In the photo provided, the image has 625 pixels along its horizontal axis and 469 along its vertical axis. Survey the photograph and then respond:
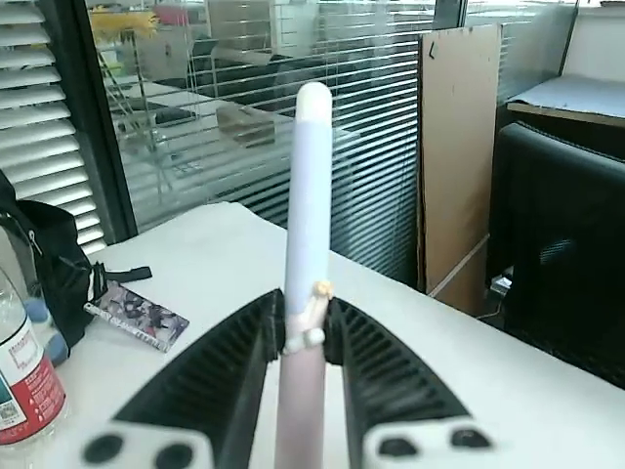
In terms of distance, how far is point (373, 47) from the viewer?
95.4cm

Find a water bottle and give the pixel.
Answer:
(22,381)

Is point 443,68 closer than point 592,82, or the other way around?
point 443,68

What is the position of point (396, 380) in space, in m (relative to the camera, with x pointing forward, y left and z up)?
(0.096, -0.016, -0.032)

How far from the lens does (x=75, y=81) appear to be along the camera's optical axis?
54.7 cm

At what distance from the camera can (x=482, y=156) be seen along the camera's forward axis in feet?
4.116

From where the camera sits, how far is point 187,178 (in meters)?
0.739

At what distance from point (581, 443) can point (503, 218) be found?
1.145 metres

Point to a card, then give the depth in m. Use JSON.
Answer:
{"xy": [137, 314], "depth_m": 0.480}

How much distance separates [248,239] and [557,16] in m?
1.375

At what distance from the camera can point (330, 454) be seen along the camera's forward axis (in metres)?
0.360

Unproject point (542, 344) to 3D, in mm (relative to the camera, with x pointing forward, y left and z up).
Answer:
(620, -308, -154)

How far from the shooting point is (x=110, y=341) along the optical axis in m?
0.473

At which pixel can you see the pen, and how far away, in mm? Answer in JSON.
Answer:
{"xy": [306, 235], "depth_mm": 136}

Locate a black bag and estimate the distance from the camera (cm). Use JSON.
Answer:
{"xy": [50, 255], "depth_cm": 41.3}

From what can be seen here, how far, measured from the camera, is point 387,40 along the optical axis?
979 mm

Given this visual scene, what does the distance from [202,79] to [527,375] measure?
0.614 meters

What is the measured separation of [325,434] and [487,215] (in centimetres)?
113.5

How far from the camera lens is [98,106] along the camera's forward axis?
1.882 ft

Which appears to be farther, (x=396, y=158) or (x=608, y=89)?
(x=608, y=89)

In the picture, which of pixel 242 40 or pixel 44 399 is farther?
pixel 242 40
